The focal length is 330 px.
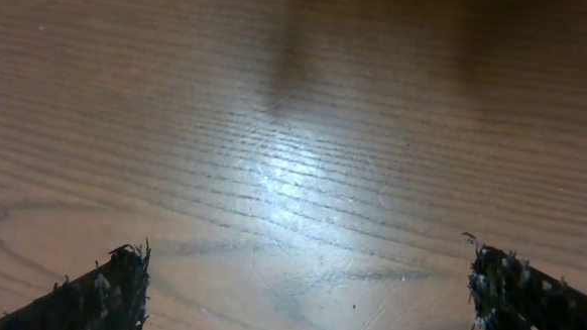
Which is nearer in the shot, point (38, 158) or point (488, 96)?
point (488, 96)

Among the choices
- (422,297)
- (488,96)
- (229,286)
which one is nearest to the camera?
(488,96)

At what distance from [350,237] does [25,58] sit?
0.632 feet

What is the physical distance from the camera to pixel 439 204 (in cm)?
16.1

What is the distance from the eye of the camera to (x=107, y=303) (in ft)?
0.259

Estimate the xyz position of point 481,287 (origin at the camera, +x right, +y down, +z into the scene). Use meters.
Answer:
(0.053, 0.034, 0.090)

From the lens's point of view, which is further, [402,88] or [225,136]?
[225,136]

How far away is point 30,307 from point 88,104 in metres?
0.137

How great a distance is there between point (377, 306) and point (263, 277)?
70 mm

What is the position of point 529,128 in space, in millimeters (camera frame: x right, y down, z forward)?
(104, -16, 140)

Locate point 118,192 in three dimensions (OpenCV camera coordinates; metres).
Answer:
(-0.101, 0.016, 0.192)

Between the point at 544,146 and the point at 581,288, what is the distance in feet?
0.277

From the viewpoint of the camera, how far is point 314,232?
18.0 centimetres

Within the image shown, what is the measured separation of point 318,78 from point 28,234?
215mm

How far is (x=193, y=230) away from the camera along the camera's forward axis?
19.3cm

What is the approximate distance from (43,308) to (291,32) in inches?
4.93

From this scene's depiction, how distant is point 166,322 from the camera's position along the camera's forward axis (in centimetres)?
22.8

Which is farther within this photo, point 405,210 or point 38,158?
point 38,158

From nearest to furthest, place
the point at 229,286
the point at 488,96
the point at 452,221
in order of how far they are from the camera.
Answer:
the point at 488,96 < the point at 452,221 < the point at 229,286

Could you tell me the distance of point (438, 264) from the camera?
17.4cm

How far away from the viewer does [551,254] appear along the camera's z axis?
0.161 metres

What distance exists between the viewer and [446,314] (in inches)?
7.32

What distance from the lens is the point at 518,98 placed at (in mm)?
136
